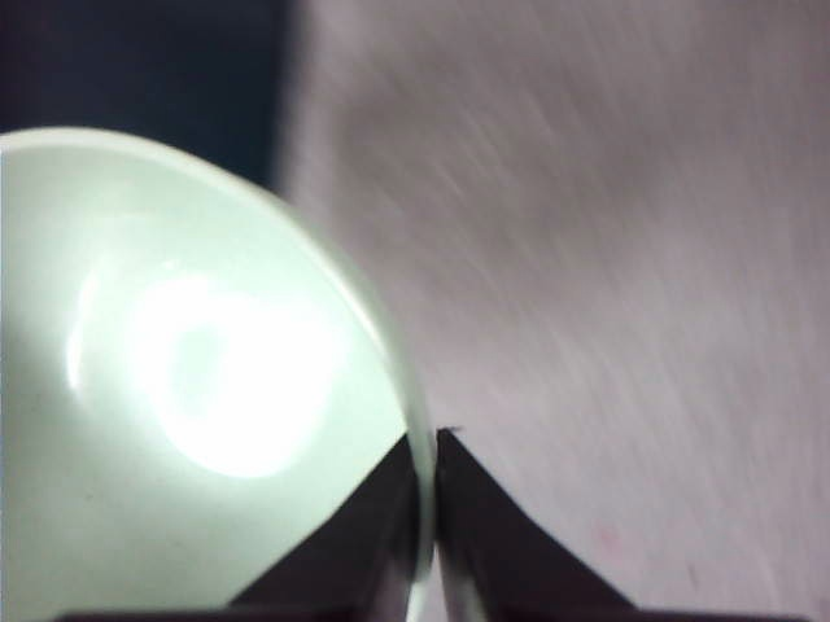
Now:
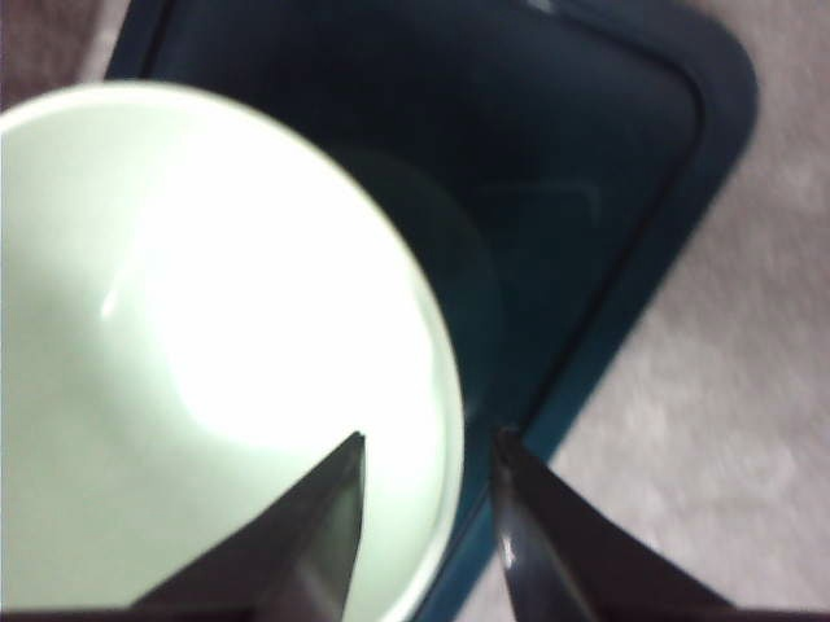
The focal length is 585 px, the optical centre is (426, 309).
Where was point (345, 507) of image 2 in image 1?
on the gripper
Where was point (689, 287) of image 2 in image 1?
[303, 111]
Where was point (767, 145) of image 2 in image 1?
[316, 17]
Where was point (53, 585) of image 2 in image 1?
out of view
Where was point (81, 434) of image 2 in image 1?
out of view
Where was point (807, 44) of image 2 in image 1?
out of view
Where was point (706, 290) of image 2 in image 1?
[312, 111]
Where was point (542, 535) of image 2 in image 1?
on the gripper
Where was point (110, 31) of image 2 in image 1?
out of view
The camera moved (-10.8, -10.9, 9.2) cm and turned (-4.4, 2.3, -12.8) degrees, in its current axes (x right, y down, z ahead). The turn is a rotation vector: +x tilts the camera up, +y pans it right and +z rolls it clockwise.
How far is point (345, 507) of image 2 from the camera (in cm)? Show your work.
Same point in image 1: it moves with the camera, so can't triangulate
Estimated depth ≈ 9.9 cm
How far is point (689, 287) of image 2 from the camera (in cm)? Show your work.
Same point in image 1: (303, 111)
Lens distortion: small
Corrected for the turn = (303, 111) rotated by (4.4, -2.3, 12.8) degrees = (328, 32)
Parallax in x = 328 - 689 = -361 px
Pixels from centre = 328 - 426 = -98 px
Depth = (focal length × move right - pixels from centre × move ahead) / parallax = (585 × (-10.8) - (-98) × 9.2) / (-361) = (-6318 - (-901.6)) / (-361) = -5416.4 / (-361) = 15.0 cm
